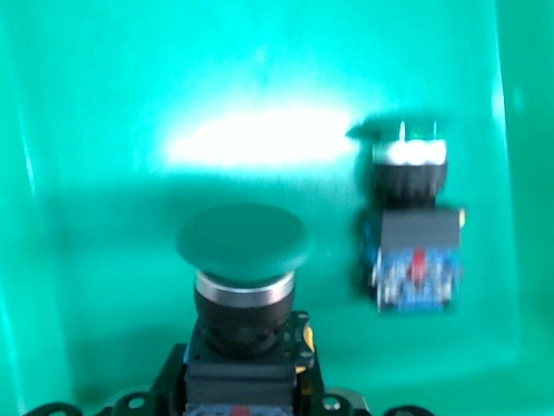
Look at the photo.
[request] i need the depth for pixel (279,215)
[reply] 0.141 m
[request] Say how much deeper pixel (36,6) sits than the green button near (244,279).
[reply] 0.065 m
[request] distance camera pixel (333,170)
[reply] 0.195 m
[request] Depth estimate for pixel (268,111), please.
[reply] 0.191 m
[request] How far back from the lens is pixel (501,180)?
[reply] 0.199 m
[request] What distance separates pixel (315,306) from the camera?
[reply] 0.199 m
[request] How far into the scene is pixel (207,16), counting from the camera?
[reply] 0.187 m
[request] Now find how far pixel (333,170) is from the green button near (244,279).
[reply] 0.092 m
